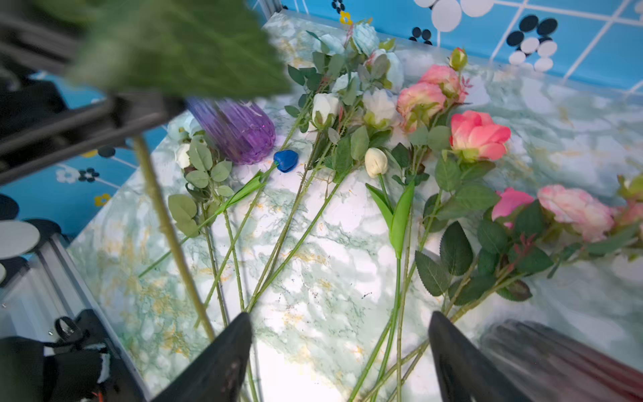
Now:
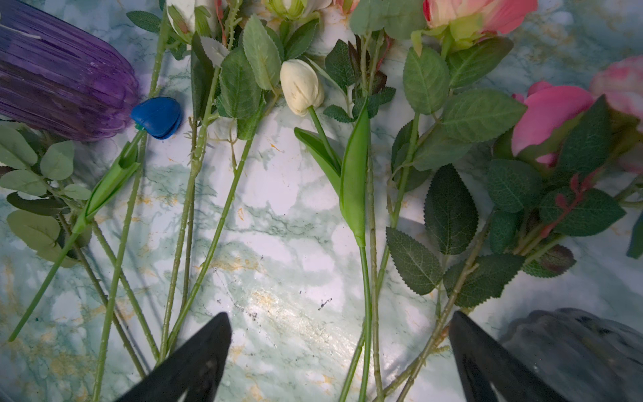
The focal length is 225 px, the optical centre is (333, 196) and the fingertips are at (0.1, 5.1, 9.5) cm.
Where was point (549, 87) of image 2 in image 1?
[513, 190]
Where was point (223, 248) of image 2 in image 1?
[304, 245]
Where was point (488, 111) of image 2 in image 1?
[479, 195]
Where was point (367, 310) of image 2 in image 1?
[395, 303]
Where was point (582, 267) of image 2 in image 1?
[538, 302]
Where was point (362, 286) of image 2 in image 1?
[394, 287]
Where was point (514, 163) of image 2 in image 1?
[492, 224]
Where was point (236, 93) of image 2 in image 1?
[340, 158]
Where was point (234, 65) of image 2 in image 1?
[342, 144]
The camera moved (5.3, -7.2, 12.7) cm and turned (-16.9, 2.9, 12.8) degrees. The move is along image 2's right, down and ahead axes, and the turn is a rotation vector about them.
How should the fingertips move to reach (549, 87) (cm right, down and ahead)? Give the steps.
Match in image 1: (513, 190)
Lens distortion: small
Corrected for the turn = (513, 190) rotated by (16.9, -2.9, -12.8) degrees = (495, 82)
Shift in x = 495 - 549 = -54 px
Pixels from centre = 495 - 333 = 162 px
Depth = (focal length · move right - pixels from centre · move ahead) / shift = (225 · 5.3 - 162 · 12.7) / (-54) = (1192.5 - 2057.4) / (-54) = -864.9 / (-54) = 16.0 cm
Right of the camera ≈ 15.3 cm
Down from the camera ≈ -7.3 cm
From the fingertips = (right, down, depth) - fingertips = (15.3, -7.3, 16.0) - (0.1, 5.1, 9.5) = (15.2, -12.4, 6.5) cm
Between the fingers? no
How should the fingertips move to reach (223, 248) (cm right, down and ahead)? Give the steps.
Match in image 1: (304, 245)
Lens distortion: small
Corrected for the turn = (304, 245) rotated by (16.9, -2.9, -12.8) degrees = (297, 185)
Shift in x = 297 - 223 = 74 px
Pixels from centre = 297 - 333 = -36 px
Depth = (focal length · move right - pixels from centre · move ahead) / shift = (225 · 5.3 - (-36) · 12.7) / 74 = (1192.5 - (-457.2)) / 74 = 1649.7 / 74 = 22.3 cm
Right of the camera ≈ -11.0 cm
Down from the camera ≈ 4.8 cm
From the fingertips = (right, down, depth) - fingertips = (-11.0, 4.8, 22.3) - (0.1, 5.1, 9.5) = (-11.1, -0.3, 12.8) cm
Between the fingers? no
